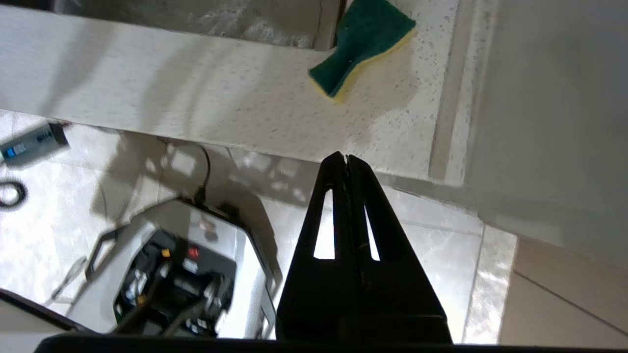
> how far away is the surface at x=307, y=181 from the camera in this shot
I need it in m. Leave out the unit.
1.280
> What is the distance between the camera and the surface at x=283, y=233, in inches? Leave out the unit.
49.8
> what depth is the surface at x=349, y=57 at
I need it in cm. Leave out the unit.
29.1
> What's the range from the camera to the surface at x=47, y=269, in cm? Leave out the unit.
121.6
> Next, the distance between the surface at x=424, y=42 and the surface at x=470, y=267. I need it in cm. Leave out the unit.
110.9
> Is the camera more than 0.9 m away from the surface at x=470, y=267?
yes
